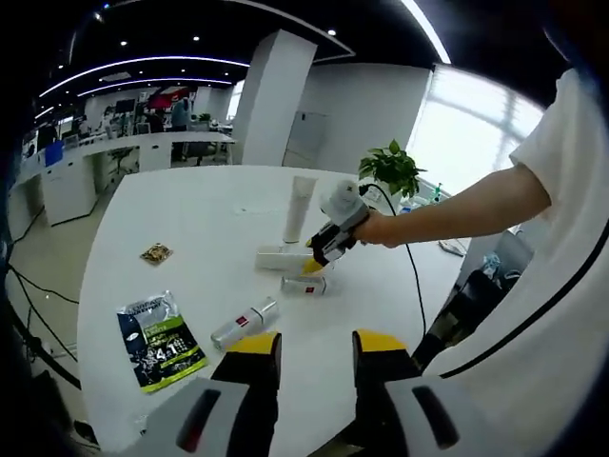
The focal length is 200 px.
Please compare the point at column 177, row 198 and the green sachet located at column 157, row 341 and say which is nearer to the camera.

The green sachet located at column 157, row 341

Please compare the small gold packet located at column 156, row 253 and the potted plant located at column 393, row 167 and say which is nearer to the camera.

The small gold packet

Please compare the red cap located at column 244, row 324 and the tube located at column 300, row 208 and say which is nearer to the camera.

The red cap

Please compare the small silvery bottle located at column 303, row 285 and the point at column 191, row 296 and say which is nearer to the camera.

The point at column 191, row 296

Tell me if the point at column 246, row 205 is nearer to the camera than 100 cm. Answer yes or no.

Yes

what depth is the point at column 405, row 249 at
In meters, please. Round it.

0.68 m

